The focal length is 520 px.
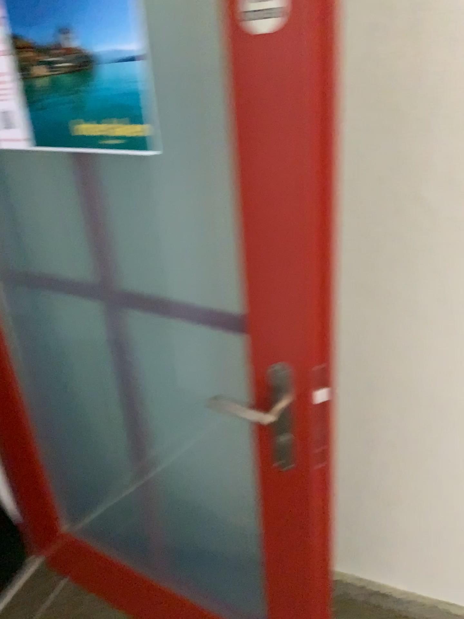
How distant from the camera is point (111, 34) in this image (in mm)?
858

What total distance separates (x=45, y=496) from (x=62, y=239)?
3.17ft

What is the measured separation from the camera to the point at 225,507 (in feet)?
3.93

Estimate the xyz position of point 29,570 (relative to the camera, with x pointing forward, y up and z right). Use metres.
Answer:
(1.80, -0.93, -0.70)

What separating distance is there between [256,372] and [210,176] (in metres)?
0.55

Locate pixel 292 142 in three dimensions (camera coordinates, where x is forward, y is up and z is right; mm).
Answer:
(709, 219, 84)

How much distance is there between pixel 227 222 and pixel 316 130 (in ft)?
1.85

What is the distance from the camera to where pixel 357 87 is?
1.02 meters

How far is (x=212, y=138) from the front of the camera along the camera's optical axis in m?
1.16

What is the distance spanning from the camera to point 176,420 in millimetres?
1188

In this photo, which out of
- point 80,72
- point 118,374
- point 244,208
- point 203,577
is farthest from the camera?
point 203,577

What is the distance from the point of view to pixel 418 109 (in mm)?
1004

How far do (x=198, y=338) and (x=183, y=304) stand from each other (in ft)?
0.48

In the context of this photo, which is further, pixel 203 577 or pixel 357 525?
pixel 357 525

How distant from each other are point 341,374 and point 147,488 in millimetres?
601

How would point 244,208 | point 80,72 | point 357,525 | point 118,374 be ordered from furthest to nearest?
1. point 357,525
2. point 118,374
3. point 80,72
4. point 244,208

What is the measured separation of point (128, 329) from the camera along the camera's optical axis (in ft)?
3.88

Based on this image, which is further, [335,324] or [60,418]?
[60,418]

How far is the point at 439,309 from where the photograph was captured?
1.15 metres

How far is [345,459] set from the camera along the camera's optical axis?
1.46m

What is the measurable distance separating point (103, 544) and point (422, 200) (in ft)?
4.42

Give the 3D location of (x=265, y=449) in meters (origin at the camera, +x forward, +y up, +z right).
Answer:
(0.98, -0.28, 0.07)
